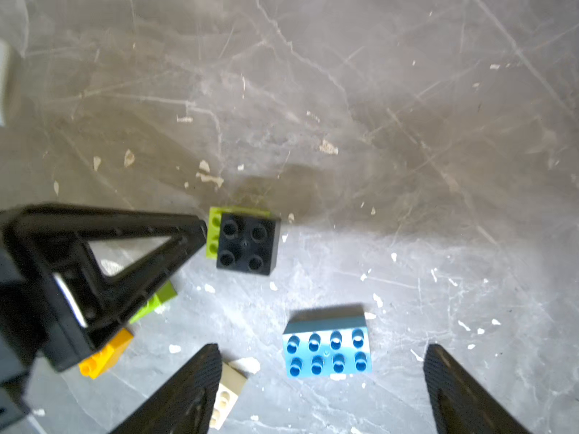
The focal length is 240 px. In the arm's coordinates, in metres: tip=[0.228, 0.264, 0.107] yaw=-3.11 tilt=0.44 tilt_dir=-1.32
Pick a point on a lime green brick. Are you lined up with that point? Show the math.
Lime green brick: pixel (210, 237)
Spot straight below the gripper: (331, 279)
Offset right in the image ≈ -0.082 m
Offset up in the image ≈ 0.036 m
Image right, in the arm's axes = (cos(yaw), sin(yaw)) = (cos(-3.11), sin(-3.11)) = (-1.000, -0.032)
Image up, in the arm's axes = (-sin(yaw), cos(yaw)) = (0.032, -1.000)
Move = offset right × image right + offset up × image up = -0.082 × (-1.000, -0.032) + 0.036 × (0.032, -1.000) = (0.083, -0.033) m
Goal = tip + move = (0.228, 0.264) + (0.083, -0.033) = (0.311, 0.231) m
Length of the move = √(0.083² + (-0.033)²) = 0.089 m
Lined up (within 0.02 m)? 0.089 ≥ 0.02, so no
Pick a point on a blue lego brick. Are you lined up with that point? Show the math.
Blue lego brick: pixel (325, 345)
Spot straight below the gripper: (331, 279)
Offset right in the image ≈ -0.003 m
Offset up in the image ≈ -0.041 m
Image right, in the arm's axes = (cos(yaw), sin(yaw)) = (cos(-3.11), sin(-3.11)) = (-1.000, -0.032)
Image up, in the arm's axes = (-sin(yaw), cos(yaw)) = (0.032, -1.000)
Move = offset right × image right + offset up × image up = -0.003 × (-1.000, -0.032) + (-0.041) × (0.032, -1.000) = (0.002, 0.041) m
Goal = tip + move = (0.228, 0.264) + (0.002, 0.041) = (0.230, 0.305) m
Length of the move = √(0.002² + 0.041²) = 0.041 m
Lined up (within 0.02 m)? 0.041 ≥ 0.02, so no
